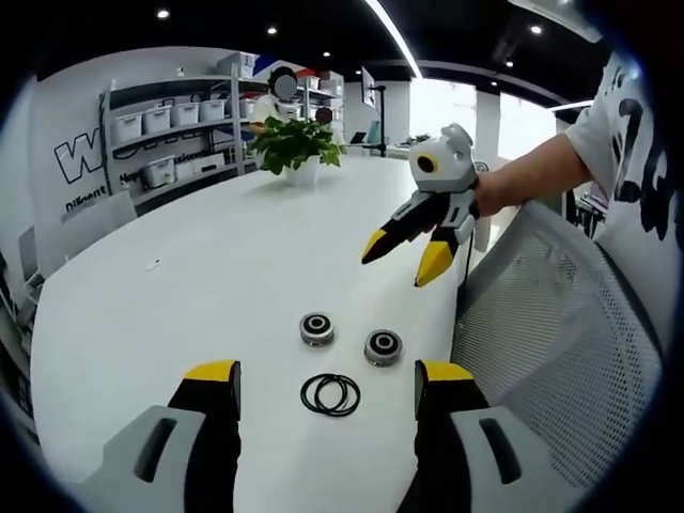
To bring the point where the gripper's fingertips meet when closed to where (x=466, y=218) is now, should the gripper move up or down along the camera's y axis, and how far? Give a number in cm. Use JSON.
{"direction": "up", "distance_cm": 10.1}

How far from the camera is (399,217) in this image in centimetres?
28.3

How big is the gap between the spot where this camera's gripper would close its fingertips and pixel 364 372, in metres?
0.126

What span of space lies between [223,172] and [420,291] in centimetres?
281.3

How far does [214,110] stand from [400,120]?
14.003 ft

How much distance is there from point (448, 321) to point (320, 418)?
0.682 feet

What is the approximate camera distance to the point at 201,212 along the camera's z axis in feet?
2.249

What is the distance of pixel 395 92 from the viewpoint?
4194mm

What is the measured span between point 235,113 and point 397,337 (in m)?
2.605

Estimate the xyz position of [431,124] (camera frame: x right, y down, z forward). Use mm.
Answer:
(2151, -3139, 4233)

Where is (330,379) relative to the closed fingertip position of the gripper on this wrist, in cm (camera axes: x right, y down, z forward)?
(-1.1, 6.7, 9.8)

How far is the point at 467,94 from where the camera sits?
11.640 ft

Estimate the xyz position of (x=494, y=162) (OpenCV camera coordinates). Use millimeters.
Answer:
(3648, -2272, 4003)

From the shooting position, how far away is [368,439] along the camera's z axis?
157 millimetres

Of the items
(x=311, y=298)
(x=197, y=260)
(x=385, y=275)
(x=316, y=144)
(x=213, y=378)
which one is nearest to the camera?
(x=213, y=378)

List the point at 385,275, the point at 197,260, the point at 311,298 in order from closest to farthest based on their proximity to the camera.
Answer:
the point at 311,298
the point at 385,275
the point at 197,260

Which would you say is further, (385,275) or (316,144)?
(316,144)

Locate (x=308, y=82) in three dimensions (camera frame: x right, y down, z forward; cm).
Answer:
(-47.7, -283.5, 277.9)

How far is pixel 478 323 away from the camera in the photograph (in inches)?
10.64

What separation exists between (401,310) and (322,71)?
5186 millimetres

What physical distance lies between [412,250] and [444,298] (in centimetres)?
14.4

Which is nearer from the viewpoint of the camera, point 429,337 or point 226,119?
point 429,337

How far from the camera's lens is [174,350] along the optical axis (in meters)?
0.227

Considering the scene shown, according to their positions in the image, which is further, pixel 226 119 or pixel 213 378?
pixel 226 119

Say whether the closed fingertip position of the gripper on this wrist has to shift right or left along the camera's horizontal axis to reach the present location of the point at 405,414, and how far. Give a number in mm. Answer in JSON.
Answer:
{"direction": "right", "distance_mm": 62}

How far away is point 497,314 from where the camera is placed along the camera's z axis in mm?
241

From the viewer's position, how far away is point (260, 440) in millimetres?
151
